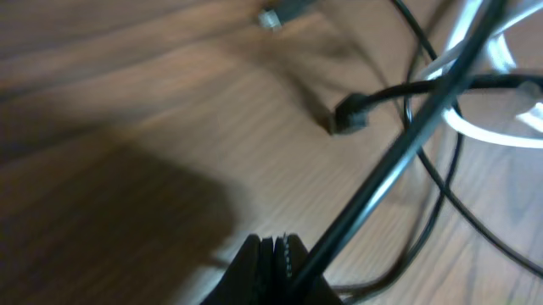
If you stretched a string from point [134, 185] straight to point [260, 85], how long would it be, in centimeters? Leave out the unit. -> 6.8
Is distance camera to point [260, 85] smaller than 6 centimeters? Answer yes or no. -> no
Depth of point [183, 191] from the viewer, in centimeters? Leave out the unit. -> 10.5
